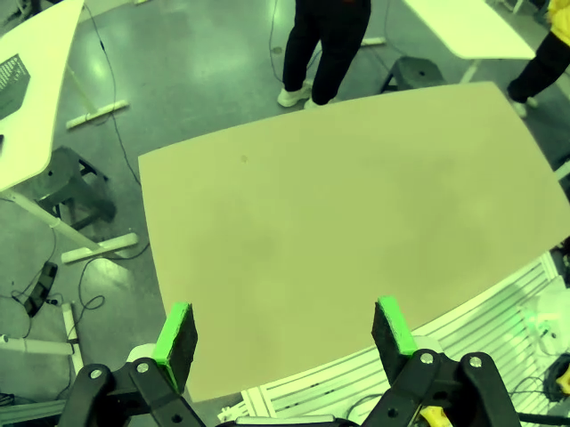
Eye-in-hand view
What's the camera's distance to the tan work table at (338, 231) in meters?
~0.703 m.
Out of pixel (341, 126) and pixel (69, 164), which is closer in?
Pixel (341, 126).
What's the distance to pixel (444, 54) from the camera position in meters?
~2.215 m.
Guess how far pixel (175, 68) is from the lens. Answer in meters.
~2.077 m.
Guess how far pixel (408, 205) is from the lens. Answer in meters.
~0.731 m.
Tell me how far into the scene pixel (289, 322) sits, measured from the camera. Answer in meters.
~0.628 m.
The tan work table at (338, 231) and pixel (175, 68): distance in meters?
~1.995 m.
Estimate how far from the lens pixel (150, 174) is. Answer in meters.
~0.745 m.
